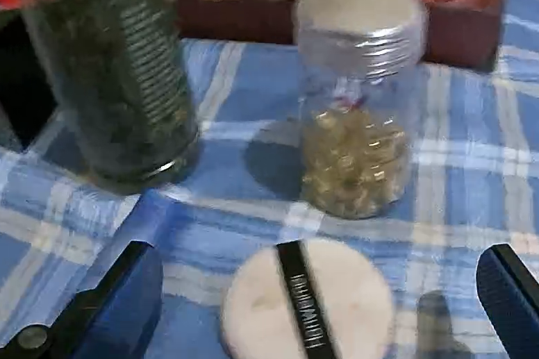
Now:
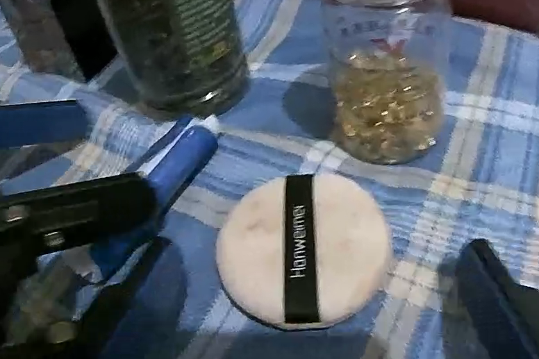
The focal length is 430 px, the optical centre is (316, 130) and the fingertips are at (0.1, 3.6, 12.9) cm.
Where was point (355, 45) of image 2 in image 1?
[321, 105]
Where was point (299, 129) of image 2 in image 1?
[268, 191]
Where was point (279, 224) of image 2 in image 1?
[282, 296]
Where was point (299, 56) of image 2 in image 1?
[249, 112]
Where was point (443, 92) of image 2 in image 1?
[411, 143]
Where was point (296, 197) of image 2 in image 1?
[292, 267]
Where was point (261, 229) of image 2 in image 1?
[265, 304]
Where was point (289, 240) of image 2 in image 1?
[297, 310]
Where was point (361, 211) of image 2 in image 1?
[359, 272]
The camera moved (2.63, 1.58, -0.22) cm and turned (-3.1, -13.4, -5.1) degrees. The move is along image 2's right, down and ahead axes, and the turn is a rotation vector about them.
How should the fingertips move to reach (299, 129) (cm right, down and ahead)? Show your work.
Match in image 1: (268, 191)
Lens distortion: small
With the camera's turn undone = (268, 191) rotated by (3.1, 13.4, 5.1) degrees = (365, 167)
Parallax in x = 365 - 299 = 66 px
Pixels from centre = 365 - 316 = 49 px
Depth = (focal length · move right - pixels from centre · move ahead) / parallax = (430 · 2.63 - 49 · (-0.22)) / 66 = (1130.9 - (-10.78)) / 66 = 1141.68 / 66 = 17.3 cm
Right of the camera = (x - centre x) · depth / focal length = (299 - 316) · 17.3 / 430 = -0.7 cm
Down from the camera = (y - centre y) · depth / focal length = (129 - 130) · 17.3 / 430 = 0.0 cm
From the fingertips = (right, down, depth) - fingertips = (-0.7, 0.0, 17.3) - (0.1, 3.6, 12.9) = (-0.8, -3.6, 4.4) cm
Between the fingers? no
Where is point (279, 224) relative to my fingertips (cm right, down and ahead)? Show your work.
Match in image 1: (282, 296)
Lens distortion: small
With the camera's turn undone = (282, 296) rotated by (3.1, 13.4, 5.1) degrees = (369, 271)
Parallax in x = 369 - 279 = 90 px
Pixels from centre = 369 - 316 = 53 px
Depth = (focal length · move right - pixels from centre · move ahead) / parallax = (430 · 2.63 - 53 · (-0.22)) / 90 = (1130.9 - (-11.66)) / 90 = 1142.56 / 90 = 12.7 cm
Right of the camera = (x - centre x) · depth / focal length = (279 - 316) · 12.7 / 430 = -1.1 cm
Down from the camera = (y - centre y) · depth / focal length = (224 - 130) · 12.7 / 430 = 2.8 cm
From the fingertips = (right, down, depth) - fingertips = (-1.1, 2.8, 12.7) - (0.1, 3.6, 12.9) = (-1.2, -0.8, -0.2) cm
Between the fingers? yes
